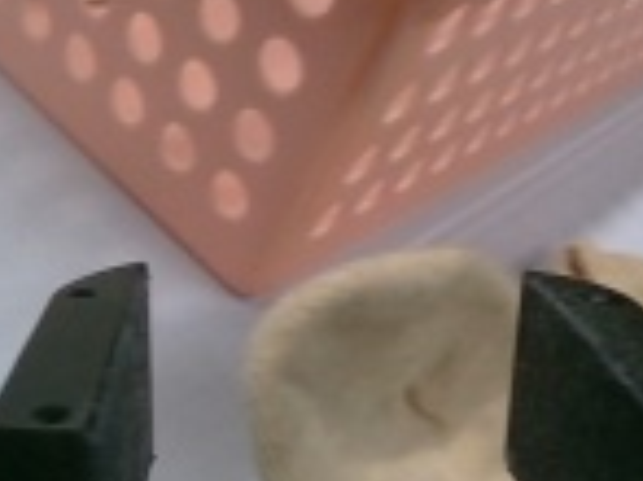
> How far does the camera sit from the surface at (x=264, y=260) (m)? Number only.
0.187
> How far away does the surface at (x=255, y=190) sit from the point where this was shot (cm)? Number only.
17.9
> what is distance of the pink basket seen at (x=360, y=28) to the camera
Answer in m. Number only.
0.149
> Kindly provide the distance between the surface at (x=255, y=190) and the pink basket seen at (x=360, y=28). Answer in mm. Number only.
42
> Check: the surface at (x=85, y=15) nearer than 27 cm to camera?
Yes
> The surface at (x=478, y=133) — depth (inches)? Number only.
9.0
